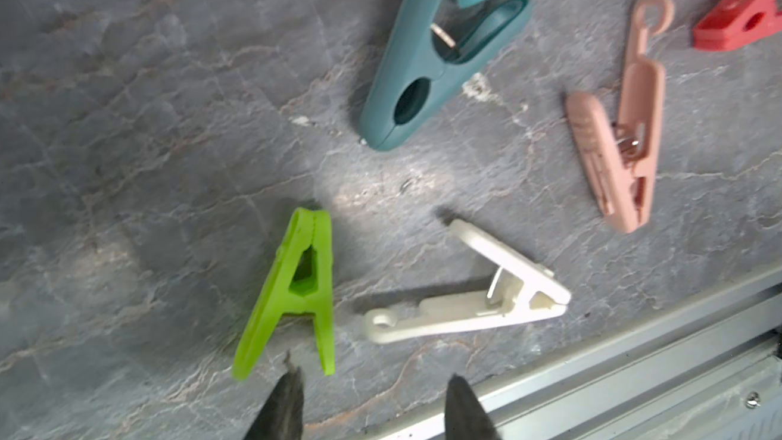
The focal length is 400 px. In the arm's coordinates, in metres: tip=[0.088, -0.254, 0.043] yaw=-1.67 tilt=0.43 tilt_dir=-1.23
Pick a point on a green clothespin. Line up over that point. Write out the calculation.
Green clothespin: at (298, 281)
Going straight down, the gripper lands at: (333, 318)
Offset right in the picture ≈ -0.009 m
Offset up in the picture ≈ 0.012 m
Picture right, in the arm's axes = (cos(yaw), sin(yaw)) = (cos(-1.67), sin(-1.67)) = (-0.099, -0.995)
Picture up, in the arm's axes = (-sin(yaw), cos(yaw)) = (0.995, -0.099)
Move = offset right × picture right + offset up × picture up = -0.009 × (-0.099, -0.995) + 0.012 × (0.995, -0.099) = (0.013, 0.008) m
Target = tip + move = (0.088, -0.254) + (0.013, 0.008) = (0.101, -0.246) m
Length of the move = √(0.013² + 0.008²) = 0.015 m
Lined up to begin with (within 0.02 m)? 0.015 < 0.02, so yes
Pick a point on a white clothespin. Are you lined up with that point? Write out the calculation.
White clothespin: at (525, 296)
Going straight down, the gripper lands at: (333, 318)
Offset right in the picture ≈ 0.065 m
Offset up in the picture ≈ -0.003 m
Picture right, in the arm's axes = (cos(yaw), sin(yaw)) = (cos(-1.67), sin(-1.67)) = (-0.099, -0.995)
Picture up, in the arm's axes = (-sin(yaw), cos(yaw)) = (0.995, -0.099)
Move = offset right × picture right + offset up × picture up = 0.065 × (-0.099, -0.995) + (-0.003) × (0.995, -0.099) = (-0.009, -0.064) m
Target = tip + move = (0.088, -0.254) + (-0.009, -0.064) = (0.079, -0.318) m
Length of the move = √((-0.009)² + (-0.064)²) = 0.065 m
Lined up (within 0.02 m)? 0.065 ≥ 0.02, so no
